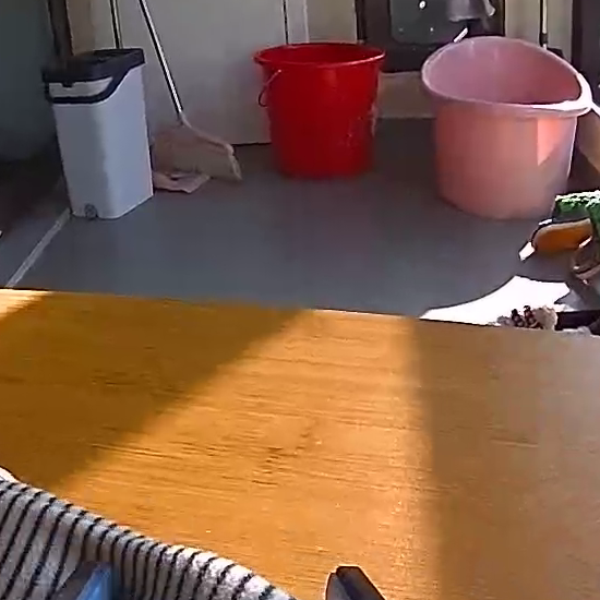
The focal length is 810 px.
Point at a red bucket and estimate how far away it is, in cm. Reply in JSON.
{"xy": [318, 94], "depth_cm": 196.7}
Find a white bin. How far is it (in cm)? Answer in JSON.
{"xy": [94, 94], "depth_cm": 179.9}
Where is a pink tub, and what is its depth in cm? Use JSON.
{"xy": [493, 168], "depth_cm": 174.5}
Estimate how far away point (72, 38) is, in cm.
219.8
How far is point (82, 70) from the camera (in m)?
1.79
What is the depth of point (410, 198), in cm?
193.1
